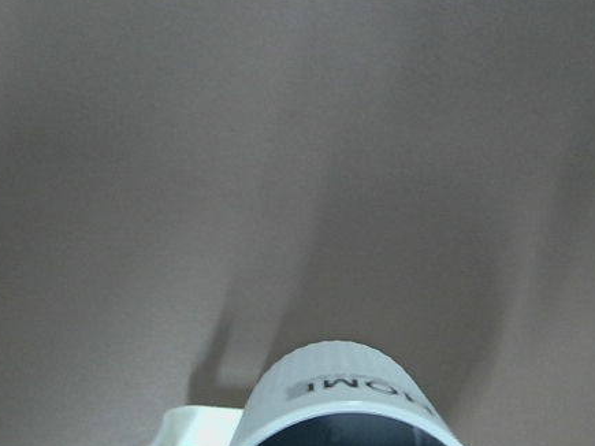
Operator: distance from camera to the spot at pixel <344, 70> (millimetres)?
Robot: 262 millimetres
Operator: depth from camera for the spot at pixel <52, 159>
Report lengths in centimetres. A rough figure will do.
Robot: 27 centimetres
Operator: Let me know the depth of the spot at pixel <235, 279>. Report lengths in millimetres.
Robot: 264 millimetres
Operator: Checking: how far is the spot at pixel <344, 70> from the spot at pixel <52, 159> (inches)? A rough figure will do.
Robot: 5 inches
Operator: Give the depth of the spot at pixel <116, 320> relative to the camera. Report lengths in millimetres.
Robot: 266 millimetres
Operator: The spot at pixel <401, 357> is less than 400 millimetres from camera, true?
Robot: yes
